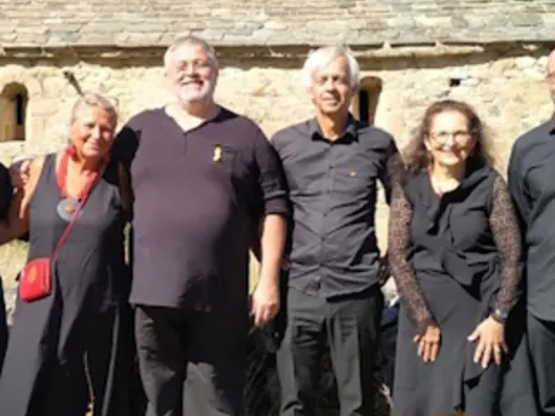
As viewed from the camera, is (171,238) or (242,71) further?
(242,71)

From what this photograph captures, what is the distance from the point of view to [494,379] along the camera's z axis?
3820 mm

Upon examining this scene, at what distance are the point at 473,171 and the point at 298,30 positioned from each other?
8039 mm

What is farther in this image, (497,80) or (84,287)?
(497,80)

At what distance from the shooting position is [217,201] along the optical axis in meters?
3.81

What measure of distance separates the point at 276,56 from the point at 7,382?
806 cm

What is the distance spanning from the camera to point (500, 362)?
12.5ft

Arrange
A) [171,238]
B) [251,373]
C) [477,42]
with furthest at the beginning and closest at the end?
[477,42]
[251,373]
[171,238]

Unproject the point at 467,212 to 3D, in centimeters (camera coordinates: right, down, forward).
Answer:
(83, 2, 380)

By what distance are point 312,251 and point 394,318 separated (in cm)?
107

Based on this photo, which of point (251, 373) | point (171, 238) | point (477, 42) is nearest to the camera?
point (171, 238)

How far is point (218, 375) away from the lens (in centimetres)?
394

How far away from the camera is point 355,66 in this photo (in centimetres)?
399

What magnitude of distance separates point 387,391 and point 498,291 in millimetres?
1005

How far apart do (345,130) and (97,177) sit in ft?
3.93

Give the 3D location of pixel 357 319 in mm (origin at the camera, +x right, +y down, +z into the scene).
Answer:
(361, 506, 3930)

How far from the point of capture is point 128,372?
162 inches

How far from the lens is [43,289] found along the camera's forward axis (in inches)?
152

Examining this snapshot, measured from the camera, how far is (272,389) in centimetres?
479

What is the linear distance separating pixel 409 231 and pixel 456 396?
739 mm

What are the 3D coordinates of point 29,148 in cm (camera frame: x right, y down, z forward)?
(-343, -81, 1134)

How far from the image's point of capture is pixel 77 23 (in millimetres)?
11608

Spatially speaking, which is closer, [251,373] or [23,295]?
[23,295]
